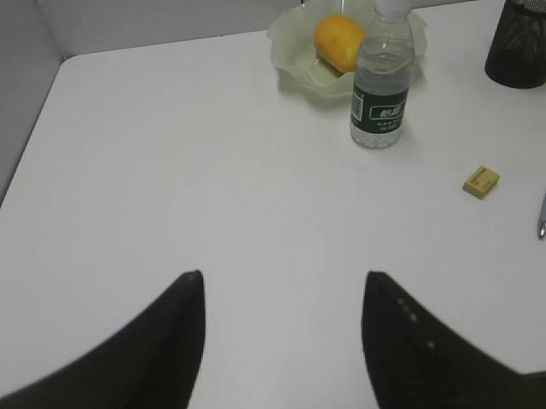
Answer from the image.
Suppose the yellow eraser is to be moved into the bottle at [384, 70]'s column of the photo. Is the needed shift toward the right?
(1) yes
(2) no
(2)

Of the bottle at [384, 70] or the yellow eraser, which one would someone be wrong to call the one on the right in this photo?
(1) the bottle
(2) the yellow eraser
(1)

